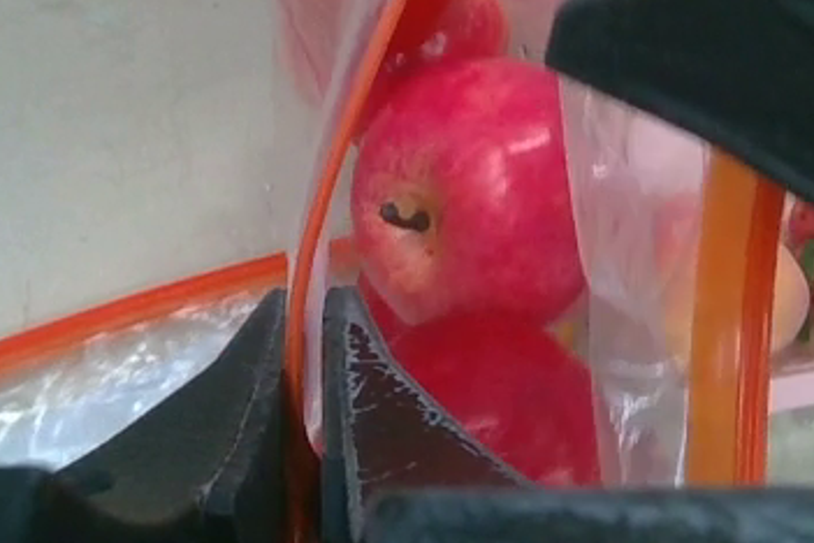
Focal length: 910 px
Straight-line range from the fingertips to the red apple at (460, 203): 9.6 centimetres.
